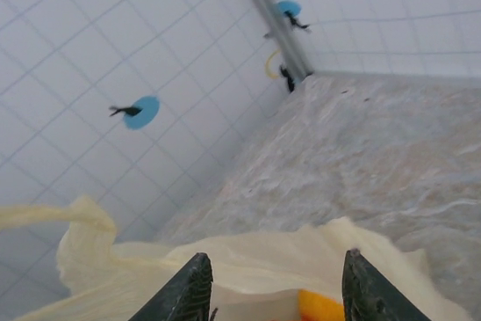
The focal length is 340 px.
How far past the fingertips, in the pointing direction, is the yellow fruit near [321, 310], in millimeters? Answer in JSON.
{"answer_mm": 170}
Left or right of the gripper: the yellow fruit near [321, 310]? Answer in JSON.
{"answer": "right"}
